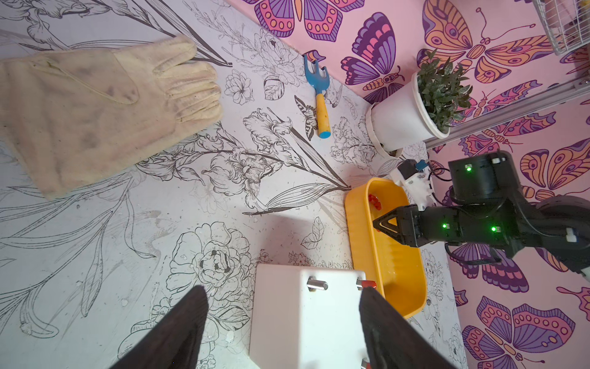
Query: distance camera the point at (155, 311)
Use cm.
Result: 22.8 cm
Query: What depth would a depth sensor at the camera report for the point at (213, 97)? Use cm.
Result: 31.7 cm
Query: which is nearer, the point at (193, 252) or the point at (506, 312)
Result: the point at (193, 252)
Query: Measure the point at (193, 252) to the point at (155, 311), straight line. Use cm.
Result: 6.6 cm
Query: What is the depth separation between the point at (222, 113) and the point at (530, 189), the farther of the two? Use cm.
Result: 26.9 cm
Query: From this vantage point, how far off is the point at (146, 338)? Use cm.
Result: 6.5 cm
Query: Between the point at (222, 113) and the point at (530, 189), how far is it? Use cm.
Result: 86.1 cm
